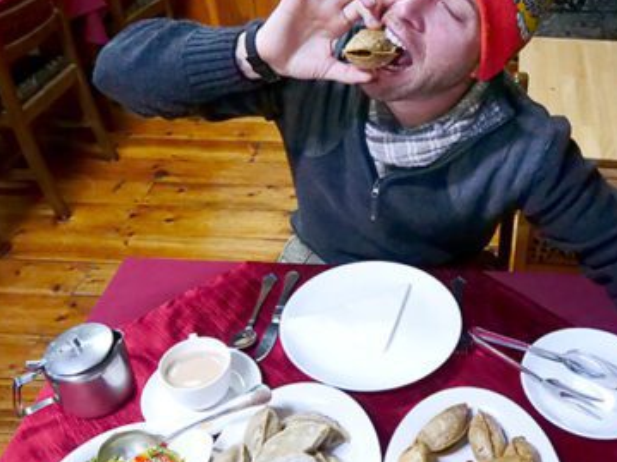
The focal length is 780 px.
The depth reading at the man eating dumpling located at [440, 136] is 116 centimetres.
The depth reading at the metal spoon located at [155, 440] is 92 centimetres.
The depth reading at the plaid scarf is 116 centimetres.
